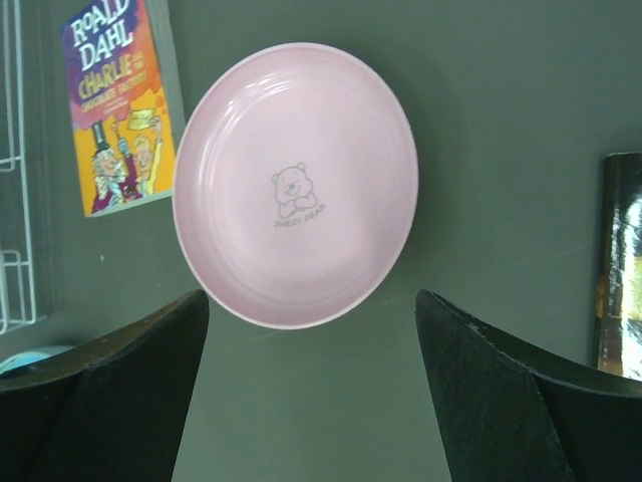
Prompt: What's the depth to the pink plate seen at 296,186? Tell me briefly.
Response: Roughly 30.1 centimeters.

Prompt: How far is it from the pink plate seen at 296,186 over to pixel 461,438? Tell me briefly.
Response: ~22.7 centimeters

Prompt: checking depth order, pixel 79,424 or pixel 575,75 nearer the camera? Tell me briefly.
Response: Pixel 79,424 is closer.

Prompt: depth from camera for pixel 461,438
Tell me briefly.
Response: The camera is 10.3 centimeters from pixel 461,438.

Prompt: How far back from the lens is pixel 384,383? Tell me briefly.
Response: It's about 28.8 centimeters away.

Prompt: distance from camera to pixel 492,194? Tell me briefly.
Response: It's about 25.6 centimeters away.

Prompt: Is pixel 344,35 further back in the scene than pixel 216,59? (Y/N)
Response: N

